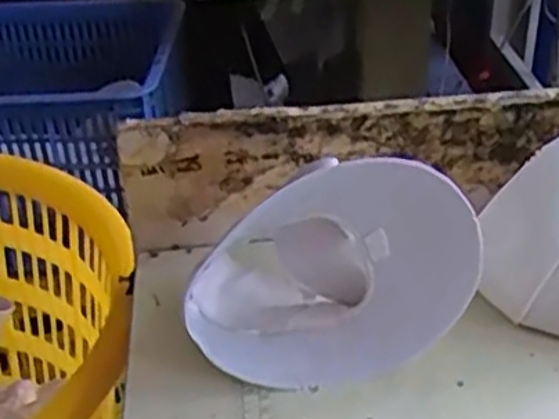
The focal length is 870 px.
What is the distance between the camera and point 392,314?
0.476 m

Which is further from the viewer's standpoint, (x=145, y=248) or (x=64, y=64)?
(x=64, y=64)

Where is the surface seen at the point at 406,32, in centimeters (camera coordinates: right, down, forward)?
(19.6, -27.4, 134.4)

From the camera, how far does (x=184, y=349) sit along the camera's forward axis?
497mm

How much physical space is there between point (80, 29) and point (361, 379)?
1073mm

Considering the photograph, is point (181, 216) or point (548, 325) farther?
point (181, 216)

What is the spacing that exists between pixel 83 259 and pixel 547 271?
15.42 inches

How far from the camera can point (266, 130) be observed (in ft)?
1.778

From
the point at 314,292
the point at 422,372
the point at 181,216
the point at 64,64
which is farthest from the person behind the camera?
the point at 64,64

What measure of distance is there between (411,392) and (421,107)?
182 mm

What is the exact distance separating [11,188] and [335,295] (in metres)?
0.337

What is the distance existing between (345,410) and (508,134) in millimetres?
213

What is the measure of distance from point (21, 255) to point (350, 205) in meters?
0.417

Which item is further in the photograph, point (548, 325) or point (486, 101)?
point (486, 101)

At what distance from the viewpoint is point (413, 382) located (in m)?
0.461

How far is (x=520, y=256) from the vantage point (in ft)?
1.567

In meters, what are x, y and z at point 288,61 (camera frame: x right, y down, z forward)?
(0.021, -0.338, 1.987)

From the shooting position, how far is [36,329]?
81.5 cm

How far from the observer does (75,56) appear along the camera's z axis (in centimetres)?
146.4

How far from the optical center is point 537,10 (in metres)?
1.826

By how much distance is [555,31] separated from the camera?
6.188 feet

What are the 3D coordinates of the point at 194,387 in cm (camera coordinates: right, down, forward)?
(-4.6, 9.8, 47.4)

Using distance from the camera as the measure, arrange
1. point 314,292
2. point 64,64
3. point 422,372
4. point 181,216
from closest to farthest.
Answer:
1. point 422,372
2. point 314,292
3. point 181,216
4. point 64,64
